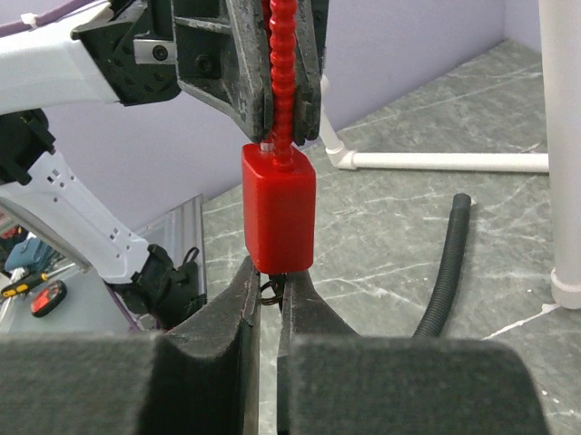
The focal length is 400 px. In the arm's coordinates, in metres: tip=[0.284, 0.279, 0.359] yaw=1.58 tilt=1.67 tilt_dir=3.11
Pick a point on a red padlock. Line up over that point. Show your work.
Red padlock: pixel (279, 207)
Spot straight below the gripper: below the image
Offset right in the image ≈ 0.021 m
Offset up in the image ≈ -0.017 m, ignoring height (the point only appears above the landing spot because of the viewpoint)
Image right, in the arm's axes = (cos(yaw), sin(yaw)) = (cos(1.58), sin(1.58)) = (-0.009, 1.000)
Image up, in the arm's axes = (-sin(yaw), cos(yaw)) = (-1.000, -0.009)
Move = offset right × image right + offset up × image up = 0.021 × (-0.009, 1.000) + (-0.017) × (-1.000, -0.009) = (0.017, 0.021) m
New position = tip + move = (0.284, 0.279) + (0.017, 0.021) = (0.301, 0.300) m
Length of the move = √(0.017² + 0.021²) = 0.027 m
Lined up already (within 0.02 m)? 0.027 ≥ 0.02, so no
